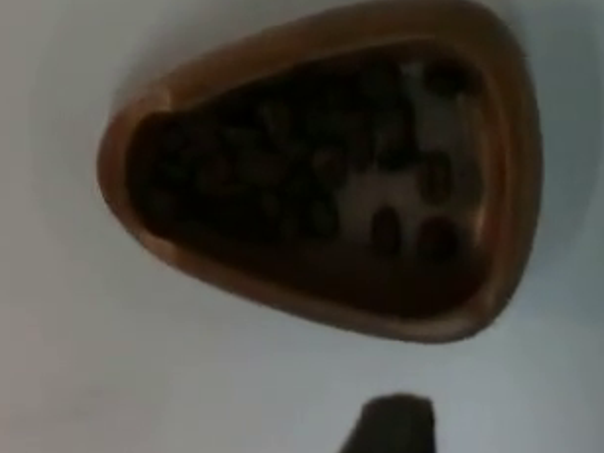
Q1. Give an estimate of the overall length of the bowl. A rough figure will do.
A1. 0.10 m

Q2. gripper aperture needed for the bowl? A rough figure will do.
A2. 0.07 m

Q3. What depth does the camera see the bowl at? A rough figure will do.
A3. 0.27 m

